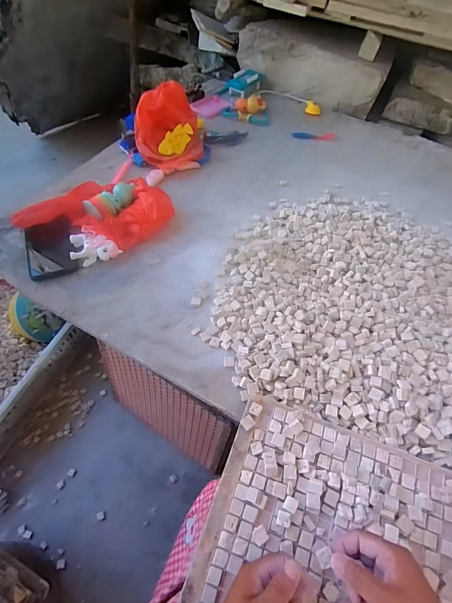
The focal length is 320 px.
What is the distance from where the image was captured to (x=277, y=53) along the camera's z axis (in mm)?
970

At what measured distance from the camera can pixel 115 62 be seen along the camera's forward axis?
1298mm

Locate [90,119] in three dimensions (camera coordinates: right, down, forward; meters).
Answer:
(-0.640, -0.863, 1.511)

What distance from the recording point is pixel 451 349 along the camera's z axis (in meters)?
0.473

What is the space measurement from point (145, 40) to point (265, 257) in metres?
1.071

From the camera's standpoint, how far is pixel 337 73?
3.057 ft

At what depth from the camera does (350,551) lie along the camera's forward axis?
313 mm

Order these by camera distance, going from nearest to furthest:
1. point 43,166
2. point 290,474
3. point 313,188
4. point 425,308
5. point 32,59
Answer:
point 290,474 < point 425,308 < point 313,188 < point 32,59 < point 43,166

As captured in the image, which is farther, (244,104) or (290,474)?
(244,104)

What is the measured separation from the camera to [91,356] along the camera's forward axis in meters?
1.016

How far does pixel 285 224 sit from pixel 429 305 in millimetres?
305

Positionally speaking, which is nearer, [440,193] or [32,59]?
[440,193]

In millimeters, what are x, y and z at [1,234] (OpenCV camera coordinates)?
(-429, -129, 610)

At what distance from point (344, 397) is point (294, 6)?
3.243ft

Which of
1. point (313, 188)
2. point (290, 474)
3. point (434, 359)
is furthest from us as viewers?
point (313, 188)

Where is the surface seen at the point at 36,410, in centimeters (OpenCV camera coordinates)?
(-53.4, 30.6, 90.0)

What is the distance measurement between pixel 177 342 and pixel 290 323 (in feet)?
0.602

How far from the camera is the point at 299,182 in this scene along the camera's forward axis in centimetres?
76.4

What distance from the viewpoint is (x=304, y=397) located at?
457 millimetres

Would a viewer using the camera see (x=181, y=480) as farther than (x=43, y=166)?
No

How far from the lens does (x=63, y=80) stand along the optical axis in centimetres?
126.8

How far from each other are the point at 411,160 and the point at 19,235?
37.40 inches

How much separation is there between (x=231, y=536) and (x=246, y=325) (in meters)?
0.283
